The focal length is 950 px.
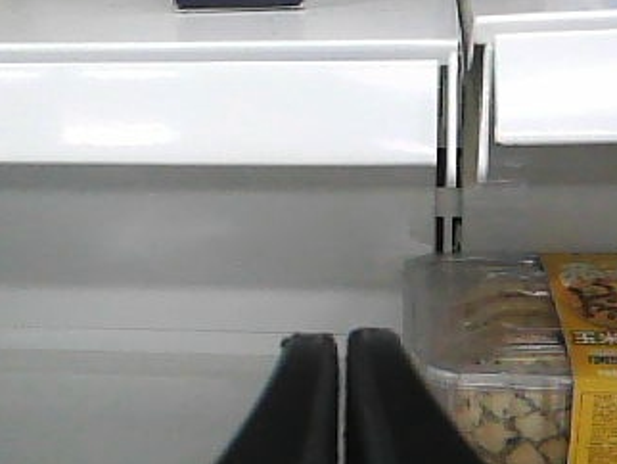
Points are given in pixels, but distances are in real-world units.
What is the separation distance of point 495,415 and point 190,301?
0.25m

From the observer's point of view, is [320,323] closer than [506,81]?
No

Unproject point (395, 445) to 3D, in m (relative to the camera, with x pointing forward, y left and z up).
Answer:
(0.089, -0.008, -0.020)

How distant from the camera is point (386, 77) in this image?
25.0 centimetres

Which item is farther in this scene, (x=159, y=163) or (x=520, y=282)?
(x=520, y=282)

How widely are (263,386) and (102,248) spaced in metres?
0.15

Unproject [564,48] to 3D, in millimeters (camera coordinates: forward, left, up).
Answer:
(233, -64, 46)

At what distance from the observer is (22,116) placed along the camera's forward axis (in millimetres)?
267

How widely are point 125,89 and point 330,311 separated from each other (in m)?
0.42

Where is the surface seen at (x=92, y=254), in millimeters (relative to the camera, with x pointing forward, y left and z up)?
(679, 153, -15)

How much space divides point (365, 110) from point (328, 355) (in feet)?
0.50

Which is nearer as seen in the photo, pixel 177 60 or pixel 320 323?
pixel 177 60

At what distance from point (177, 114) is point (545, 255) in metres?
0.41

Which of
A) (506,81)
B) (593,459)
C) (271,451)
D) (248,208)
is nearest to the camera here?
(271,451)

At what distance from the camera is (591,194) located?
2.003 ft

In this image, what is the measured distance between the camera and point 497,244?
0.63 meters

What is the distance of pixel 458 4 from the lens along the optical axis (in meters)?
0.32

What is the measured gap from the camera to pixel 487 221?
628mm

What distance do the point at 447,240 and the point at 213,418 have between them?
0.634 ft

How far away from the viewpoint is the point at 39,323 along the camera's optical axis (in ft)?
2.32

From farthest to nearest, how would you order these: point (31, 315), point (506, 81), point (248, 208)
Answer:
point (31, 315) > point (248, 208) > point (506, 81)

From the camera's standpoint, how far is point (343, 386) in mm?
106

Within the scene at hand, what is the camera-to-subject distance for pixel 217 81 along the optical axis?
0.843 feet
